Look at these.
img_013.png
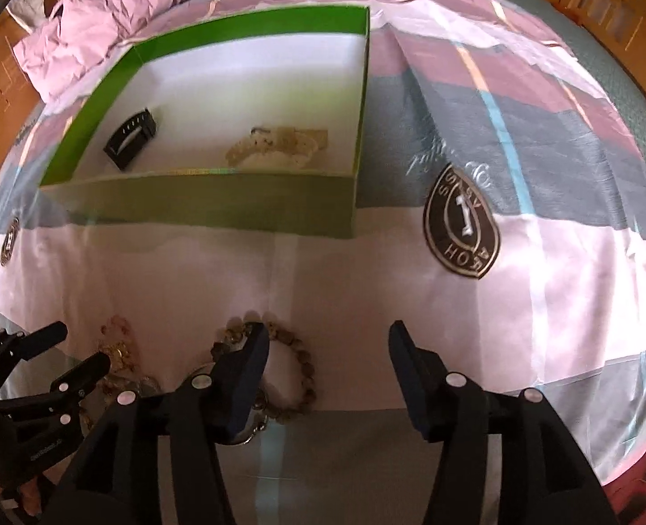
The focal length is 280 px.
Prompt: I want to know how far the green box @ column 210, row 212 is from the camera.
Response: 0.160 meters or so.

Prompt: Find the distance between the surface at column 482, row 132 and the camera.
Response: Depth: 0.197 meters.

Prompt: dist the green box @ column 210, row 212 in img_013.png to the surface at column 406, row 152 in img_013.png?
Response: About 0.148 meters, straight-line.

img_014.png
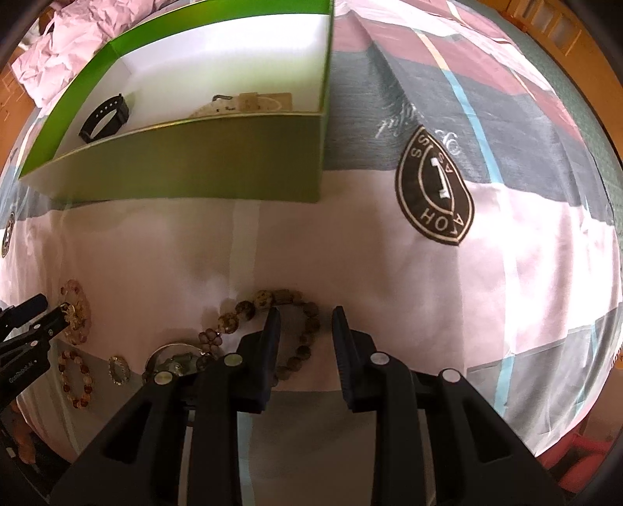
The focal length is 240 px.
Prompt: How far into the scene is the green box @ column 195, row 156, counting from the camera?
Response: The green box @ column 195, row 156 sits about 0.092 meters away.

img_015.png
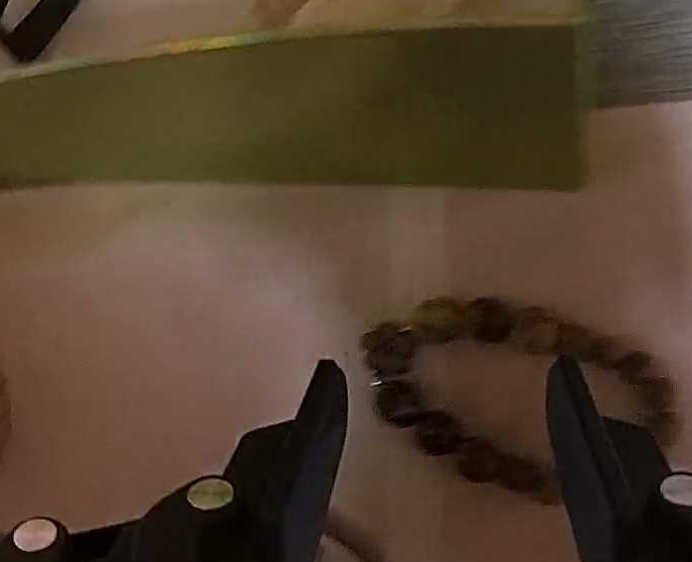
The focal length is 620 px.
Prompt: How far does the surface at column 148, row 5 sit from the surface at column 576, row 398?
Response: Roughly 0.204 meters in a straight line.

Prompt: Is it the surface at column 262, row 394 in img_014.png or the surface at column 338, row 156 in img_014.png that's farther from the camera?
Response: That would be the surface at column 338, row 156 in img_014.png.

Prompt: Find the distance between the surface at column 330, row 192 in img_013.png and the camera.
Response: Estimated at 0.122 meters.

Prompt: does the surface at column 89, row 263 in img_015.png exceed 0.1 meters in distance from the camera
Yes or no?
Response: yes

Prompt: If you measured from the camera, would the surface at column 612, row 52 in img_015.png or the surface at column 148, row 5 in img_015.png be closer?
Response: That would be the surface at column 612, row 52 in img_015.png.

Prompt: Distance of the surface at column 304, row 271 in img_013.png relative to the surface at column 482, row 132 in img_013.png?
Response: approx 0.198 meters

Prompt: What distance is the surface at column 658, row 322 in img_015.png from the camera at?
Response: 0.132 meters, roughly.

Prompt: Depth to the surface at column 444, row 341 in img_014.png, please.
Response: The depth is 0.109 meters.

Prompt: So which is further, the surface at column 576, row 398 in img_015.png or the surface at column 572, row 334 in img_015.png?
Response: The surface at column 572, row 334 in img_015.png is the more distant one.

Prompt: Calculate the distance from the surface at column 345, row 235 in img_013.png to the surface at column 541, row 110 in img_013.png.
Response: 0.285 meters or so.

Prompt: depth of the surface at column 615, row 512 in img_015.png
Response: It's 0.075 meters away.

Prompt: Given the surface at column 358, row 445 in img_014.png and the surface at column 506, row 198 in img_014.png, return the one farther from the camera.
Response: The surface at column 506, row 198 in img_014.png lies farther out.

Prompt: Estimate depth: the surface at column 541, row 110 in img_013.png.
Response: Depth: 0.204 meters.

